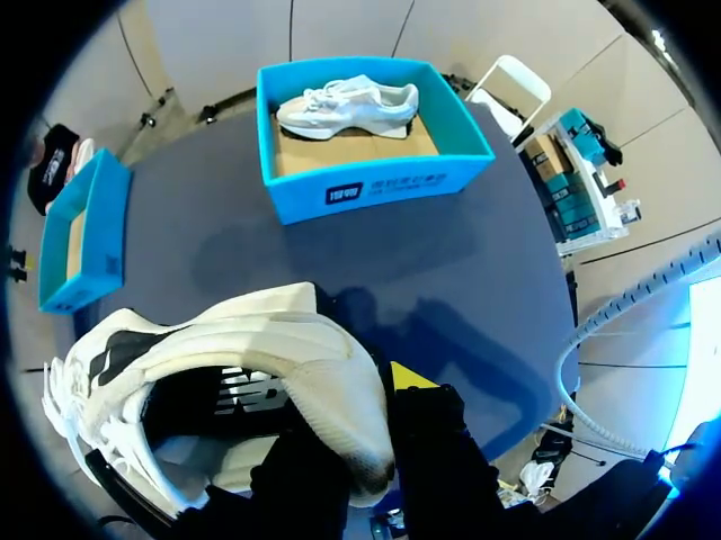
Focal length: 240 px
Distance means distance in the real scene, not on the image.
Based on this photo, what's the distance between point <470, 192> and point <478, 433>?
Just about 54.3 cm.
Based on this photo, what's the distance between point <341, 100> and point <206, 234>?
Just about 34.3 cm.
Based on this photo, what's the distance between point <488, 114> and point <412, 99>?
Just about 40.6 cm.
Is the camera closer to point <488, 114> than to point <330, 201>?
no
